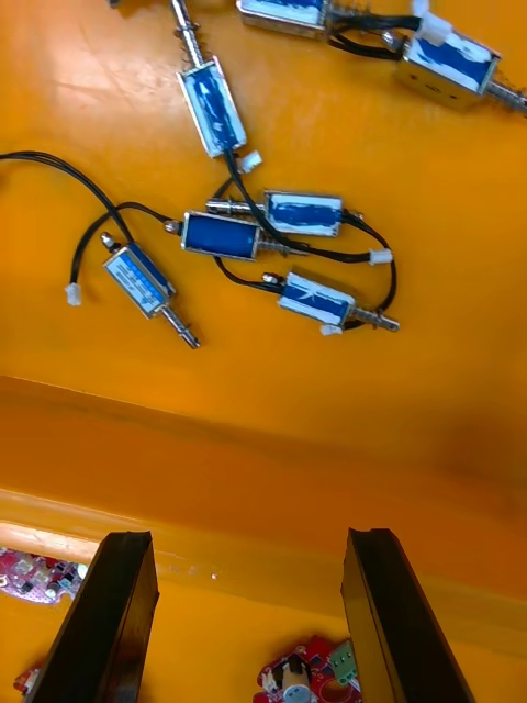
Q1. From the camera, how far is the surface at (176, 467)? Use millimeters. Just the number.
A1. 186

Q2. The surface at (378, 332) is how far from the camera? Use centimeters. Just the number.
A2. 19.3

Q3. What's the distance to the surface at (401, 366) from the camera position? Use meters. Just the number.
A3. 0.198

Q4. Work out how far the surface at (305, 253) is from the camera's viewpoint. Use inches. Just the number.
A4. 7.1

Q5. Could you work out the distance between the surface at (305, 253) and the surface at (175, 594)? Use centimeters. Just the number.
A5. 21.7

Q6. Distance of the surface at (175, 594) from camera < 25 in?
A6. Yep.

